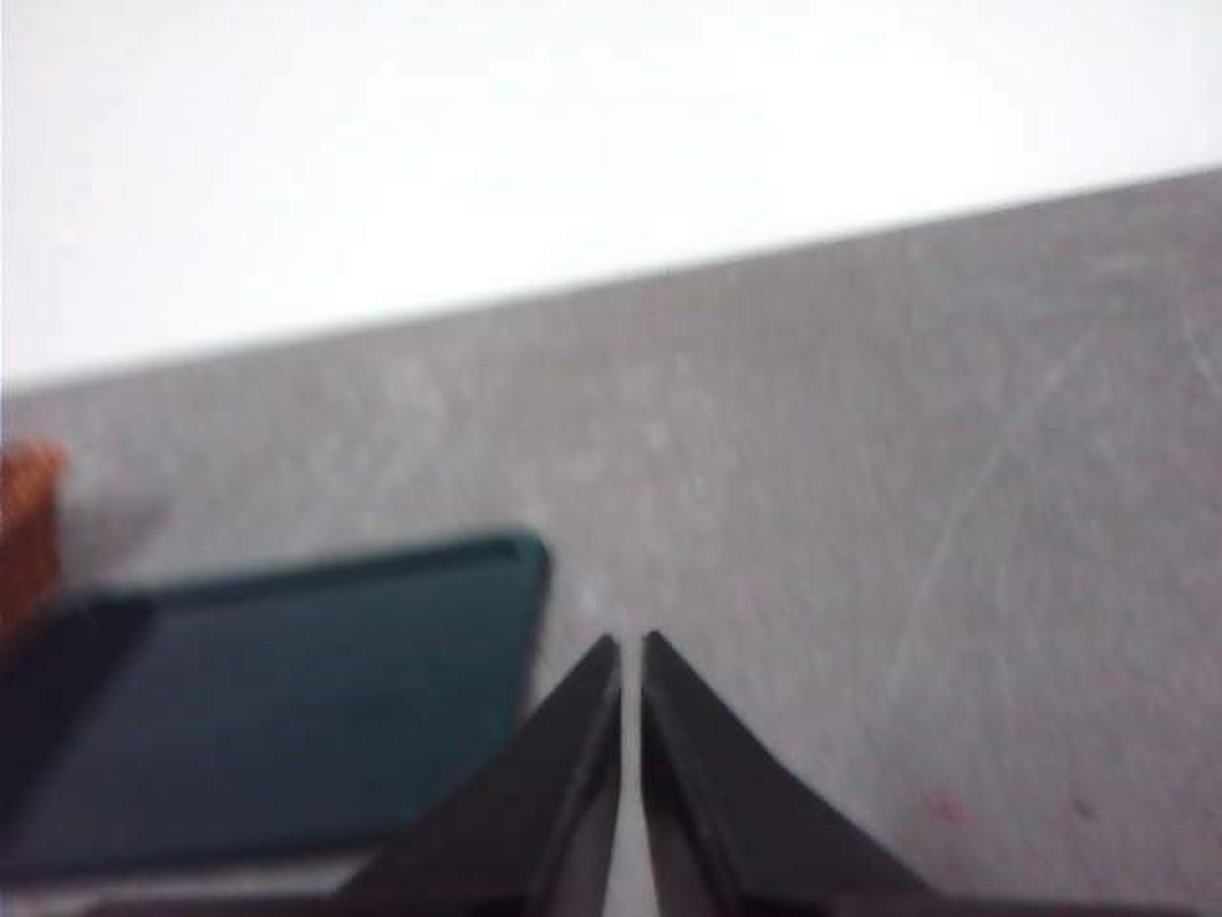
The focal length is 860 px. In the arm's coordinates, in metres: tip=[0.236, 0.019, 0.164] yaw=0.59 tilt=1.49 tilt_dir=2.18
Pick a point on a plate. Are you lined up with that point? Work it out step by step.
Plate: at (270, 709)
Where the gripper would land if it went straight down: below the picture
Gap right in the picture ≈ -0.180 m
Gap up in the picture ≈ 0.170 m
Picture right, in the arm's axes = (cos(yaw), sin(yaw)) = (cos(0.59), sin(0.59)) = (0.831, 0.556)
Picture up, in the arm's axes = (-sin(yaw), cos(yaw)) = (-0.556, 0.831)
Move = gap right × picture right + gap up × picture up = -0.180 × (0.831, 0.556) + 0.170 × (-0.556, 0.831) = (-0.244, 0.041) m
New position = tip + move = (0.236, 0.019) + (-0.244, 0.041) = (-0.008, 0.060) m
Length of the move = √((-0.244)² + 0.041²) = 0.247 m
Lined up (within 0.02 m)? 0.247 ≥ 0.02, so no
